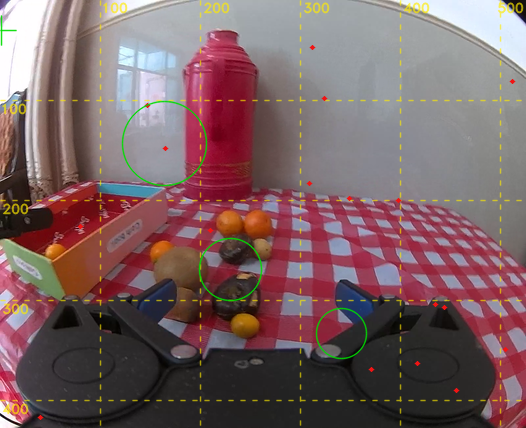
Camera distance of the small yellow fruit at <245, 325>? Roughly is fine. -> 0.17 m, roughly.
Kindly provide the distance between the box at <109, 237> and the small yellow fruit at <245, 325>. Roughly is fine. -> roughly 0.17 m
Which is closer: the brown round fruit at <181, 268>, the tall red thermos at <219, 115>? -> The brown round fruit, I think.
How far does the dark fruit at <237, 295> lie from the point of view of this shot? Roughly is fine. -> About 0.19 m.
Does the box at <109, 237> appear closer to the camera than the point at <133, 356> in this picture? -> No.
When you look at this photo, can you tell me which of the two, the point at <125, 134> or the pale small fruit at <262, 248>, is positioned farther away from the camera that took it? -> It would be the point at <125, 134>.
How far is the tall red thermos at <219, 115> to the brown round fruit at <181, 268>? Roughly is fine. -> It's about 0.27 m.
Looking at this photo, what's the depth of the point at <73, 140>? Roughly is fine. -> It's about 0.55 m away.
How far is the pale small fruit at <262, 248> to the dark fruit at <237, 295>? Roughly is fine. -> 0.09 m
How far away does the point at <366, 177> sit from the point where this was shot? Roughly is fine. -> Estimated at 0.51 m.
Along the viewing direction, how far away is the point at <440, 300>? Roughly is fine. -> I'd say 0.07 m.
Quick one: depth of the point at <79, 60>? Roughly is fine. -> The camera is 0.49 m from the point at <79, 60>.
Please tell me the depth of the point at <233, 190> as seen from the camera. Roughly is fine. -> Its depth is about 0.44 m.
